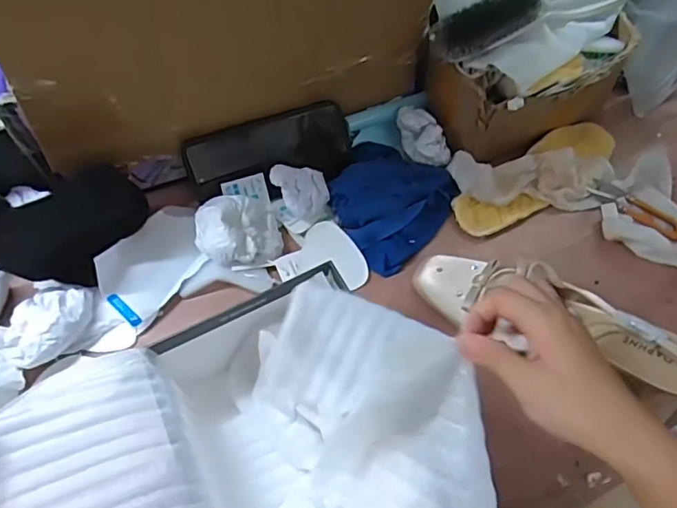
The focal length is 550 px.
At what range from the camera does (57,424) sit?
1.215ft

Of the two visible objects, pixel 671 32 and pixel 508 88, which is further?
pixel 671 32

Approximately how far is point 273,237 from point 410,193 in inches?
5.69

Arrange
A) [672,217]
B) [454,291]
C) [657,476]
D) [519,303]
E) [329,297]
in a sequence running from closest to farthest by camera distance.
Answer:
1. [657,476]
2. [519,303]
3. [329,297]
4. [454,291]
5. [672,217]

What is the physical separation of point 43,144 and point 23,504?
1.014 feet

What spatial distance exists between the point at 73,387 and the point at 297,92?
32.9 centimetres

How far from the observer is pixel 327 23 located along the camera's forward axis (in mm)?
504

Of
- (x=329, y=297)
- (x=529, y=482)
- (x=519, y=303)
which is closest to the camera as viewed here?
(x=519, y=303)

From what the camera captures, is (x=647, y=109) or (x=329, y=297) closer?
(x=329, y=297)

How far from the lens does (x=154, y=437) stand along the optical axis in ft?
1.215

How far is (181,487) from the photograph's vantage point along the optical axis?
352 mm

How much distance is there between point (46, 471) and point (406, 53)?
468mm

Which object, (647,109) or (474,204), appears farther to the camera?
(647,109)

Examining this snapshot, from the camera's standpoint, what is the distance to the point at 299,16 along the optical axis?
49.6 centimetres

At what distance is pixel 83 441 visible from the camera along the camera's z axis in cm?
36.5

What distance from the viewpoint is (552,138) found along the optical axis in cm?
61.9

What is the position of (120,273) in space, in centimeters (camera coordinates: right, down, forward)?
(-20.0, 1.8, 51.7)

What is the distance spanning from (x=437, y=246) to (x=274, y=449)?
24.5cm

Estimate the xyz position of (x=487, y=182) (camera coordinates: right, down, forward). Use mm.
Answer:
(148, -72, 534)

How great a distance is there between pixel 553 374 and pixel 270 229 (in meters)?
0.327

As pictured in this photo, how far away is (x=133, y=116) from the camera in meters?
0.514

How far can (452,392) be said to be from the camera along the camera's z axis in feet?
1.138

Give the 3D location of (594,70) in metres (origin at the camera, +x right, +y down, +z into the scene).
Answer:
(0.252, -0.181, 0.522)
